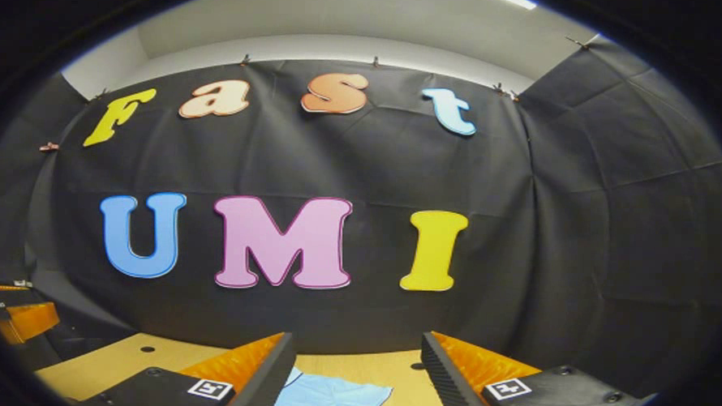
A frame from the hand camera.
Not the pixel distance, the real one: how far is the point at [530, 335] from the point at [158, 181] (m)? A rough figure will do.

1.39m

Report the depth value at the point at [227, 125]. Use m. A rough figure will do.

0.60m

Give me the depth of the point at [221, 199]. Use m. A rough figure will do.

0.59m

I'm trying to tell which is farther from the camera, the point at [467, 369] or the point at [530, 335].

the point at [530, 335]

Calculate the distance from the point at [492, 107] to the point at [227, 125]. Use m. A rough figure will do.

0.93m

